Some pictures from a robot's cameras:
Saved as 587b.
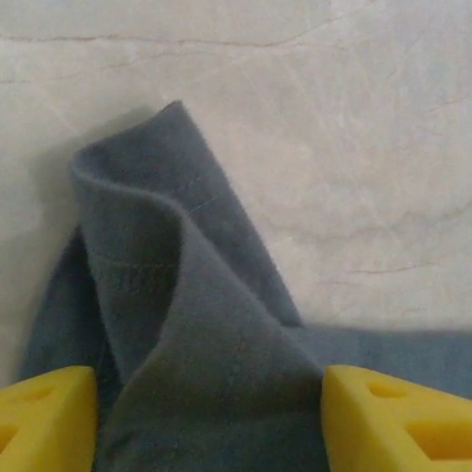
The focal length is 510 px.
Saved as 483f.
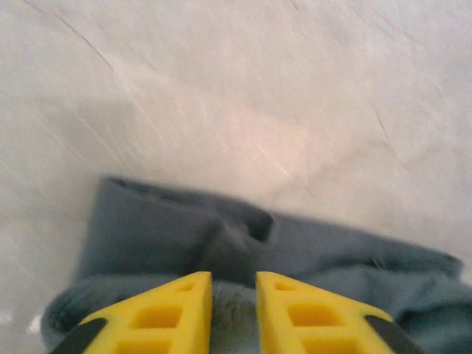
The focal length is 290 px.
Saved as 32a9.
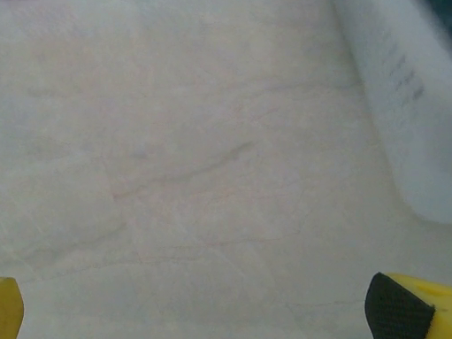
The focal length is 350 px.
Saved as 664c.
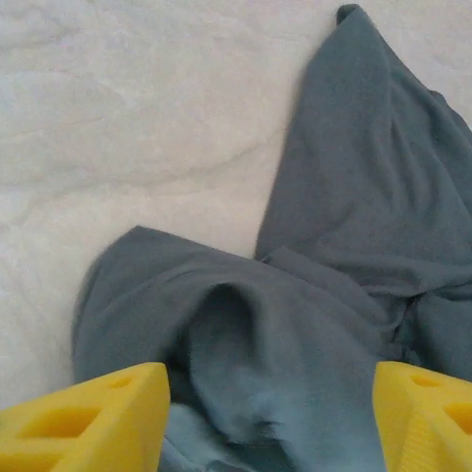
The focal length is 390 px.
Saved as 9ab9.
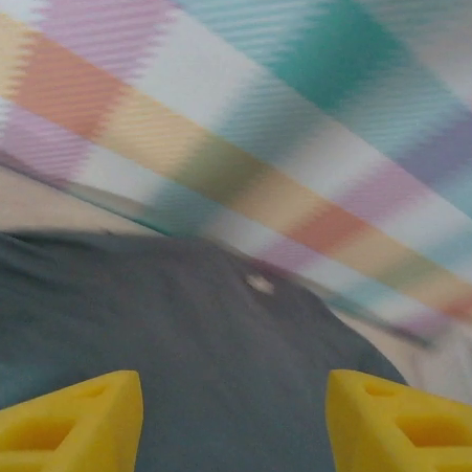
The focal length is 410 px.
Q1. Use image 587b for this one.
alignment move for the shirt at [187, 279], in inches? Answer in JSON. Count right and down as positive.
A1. {"right_in": -0.2, "down_in": -0.8}

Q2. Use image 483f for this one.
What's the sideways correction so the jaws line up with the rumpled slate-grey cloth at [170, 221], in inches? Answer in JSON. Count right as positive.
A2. {"right_in": -1.1}

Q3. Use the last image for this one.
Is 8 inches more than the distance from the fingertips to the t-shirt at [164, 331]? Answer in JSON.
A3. {"value": false}

